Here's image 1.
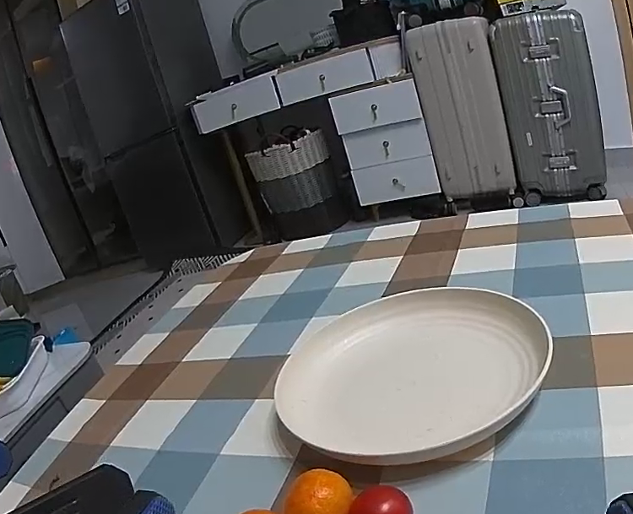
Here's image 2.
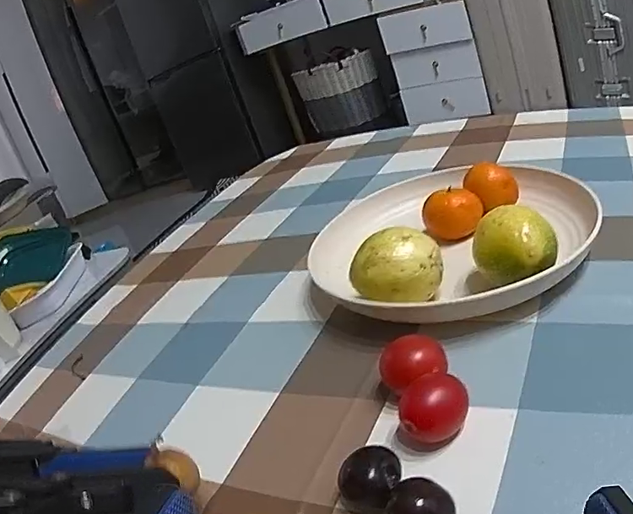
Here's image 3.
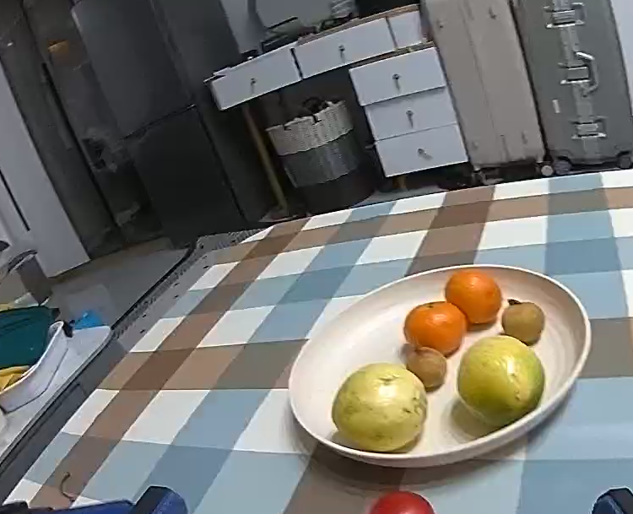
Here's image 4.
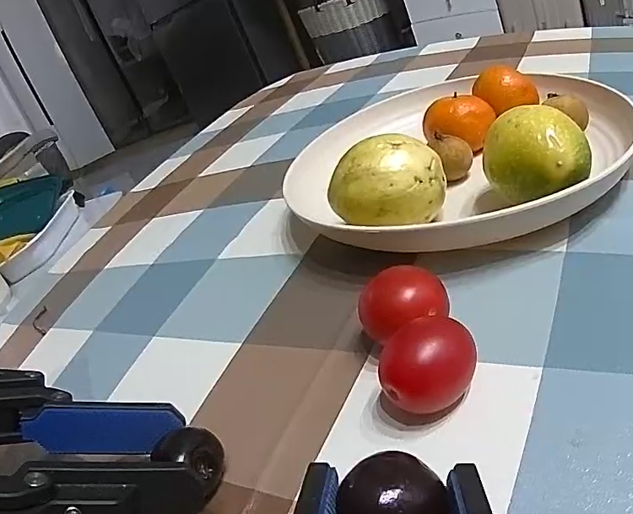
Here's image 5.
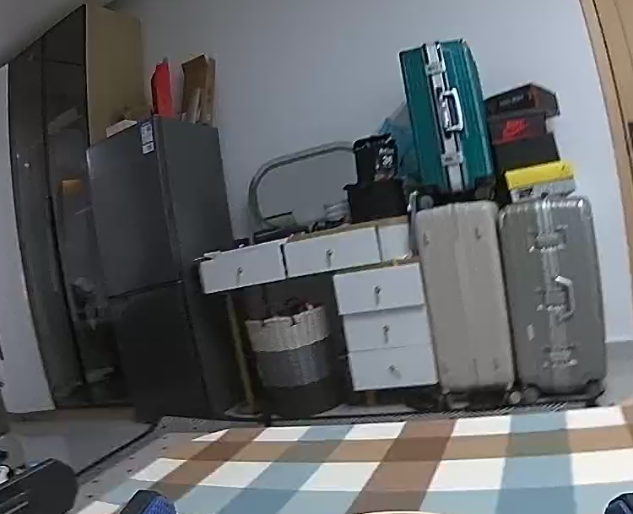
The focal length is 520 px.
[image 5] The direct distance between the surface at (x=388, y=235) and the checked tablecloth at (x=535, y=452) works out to 155cm.
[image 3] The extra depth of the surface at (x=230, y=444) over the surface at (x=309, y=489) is 6cm.
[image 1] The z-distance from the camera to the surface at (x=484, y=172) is 189cm.
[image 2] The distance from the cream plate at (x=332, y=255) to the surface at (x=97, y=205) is 337cm.
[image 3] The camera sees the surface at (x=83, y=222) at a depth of 310cm.
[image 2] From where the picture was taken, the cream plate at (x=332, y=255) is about 37cm away.
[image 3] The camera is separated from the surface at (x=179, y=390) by 44cm.
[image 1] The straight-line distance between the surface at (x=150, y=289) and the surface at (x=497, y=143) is 167cm.
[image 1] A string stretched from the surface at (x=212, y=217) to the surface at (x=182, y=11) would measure 107cm.
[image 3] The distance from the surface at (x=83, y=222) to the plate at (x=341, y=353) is 313cm.
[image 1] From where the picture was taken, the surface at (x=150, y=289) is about 241cm away.
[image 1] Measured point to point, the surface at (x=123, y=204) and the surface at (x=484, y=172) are 176cm apart.
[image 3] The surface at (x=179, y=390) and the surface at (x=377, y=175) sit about 191cm from each other.
